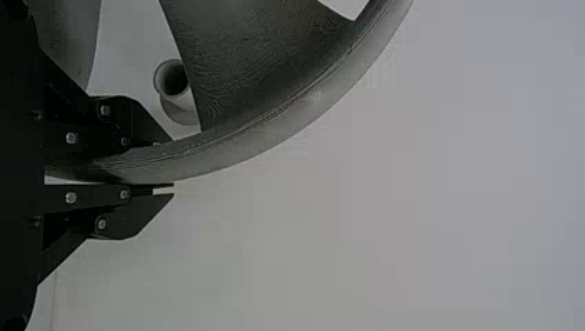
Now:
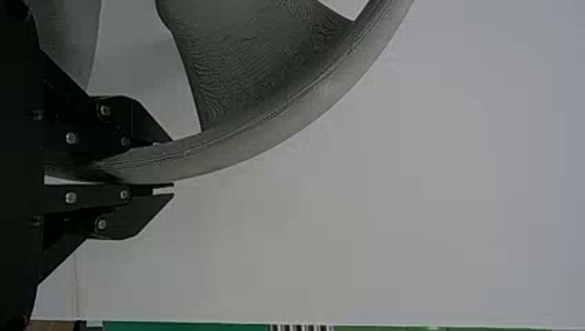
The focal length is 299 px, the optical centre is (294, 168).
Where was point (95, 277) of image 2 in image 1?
[72, 300]
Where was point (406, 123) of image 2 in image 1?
[340, 194]
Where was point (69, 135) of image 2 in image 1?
on the gripper
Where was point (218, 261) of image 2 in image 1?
[183, 292]
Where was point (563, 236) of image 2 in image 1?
[447, 289]
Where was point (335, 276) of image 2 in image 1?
[277, 310]
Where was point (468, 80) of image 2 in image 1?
[386, 167]
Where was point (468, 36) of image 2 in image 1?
[388, 135]
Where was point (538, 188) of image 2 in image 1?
[431, 252]
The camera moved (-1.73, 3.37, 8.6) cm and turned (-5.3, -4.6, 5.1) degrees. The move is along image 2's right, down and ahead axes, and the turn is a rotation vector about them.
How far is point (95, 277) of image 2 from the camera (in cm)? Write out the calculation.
Match in image 1: (72, 300)
Lens distortion: small
With the camera's turn undone = (72, 300) rotated by (5.3, 4.6, -5.1) degrees = (124, 279)
Disparity in x = 124 - 95 = 29 px
Pixels from centre = 124 - 294 = -170 px
Depth = (focal length * move right - pixels from centre * move ahead) / disparity = (299 * (-1.73) - (-170) * 8.6) / 29 = (-517.27 - (-1462)) / 29 = 944.73 / 29 = 32.6 cm
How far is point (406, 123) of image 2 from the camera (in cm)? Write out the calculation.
Match in image 1: (340, 194)
Lens distortion: small
With the camera's turn undone = (340, 194) rotated by (5.3, 4.6, -5.1) degrees = (366, 161)
Disparity in x = 366 - 406 = -40 px
Pixels from centre = 366 - 294 = 72 px
Depth = (focal length * move right - pixels from centre * move ahead) / disparity = (299 * (-1.73) - 72 * 8.6) / (-40) = (-517.27 - 619.2) / (-40) = -1136.47 / (-40) = 28.4 cm
